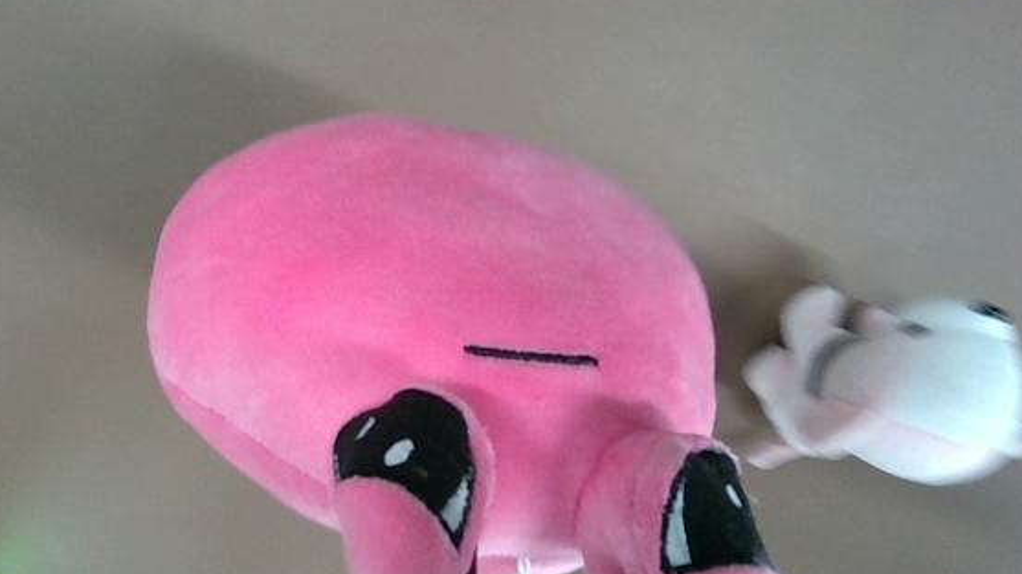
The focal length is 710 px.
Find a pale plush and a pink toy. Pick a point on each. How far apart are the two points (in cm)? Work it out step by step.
Pale plush: at (916, 389), depth ≈ 39.6 cm
Pink toy: at (433, 331), depth ≈ 16.6 cm
Difference across the image ≈ 26.3 cm
Depth difference = 39.6 - 16.6 = 23.0 cm
Straight-line distance = √(difference across the image² + depth difference²) = √(26.3² + 23.0²) = 34.9 cm
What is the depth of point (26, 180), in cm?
46.6
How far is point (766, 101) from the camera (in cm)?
47.5
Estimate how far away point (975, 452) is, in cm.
39.3
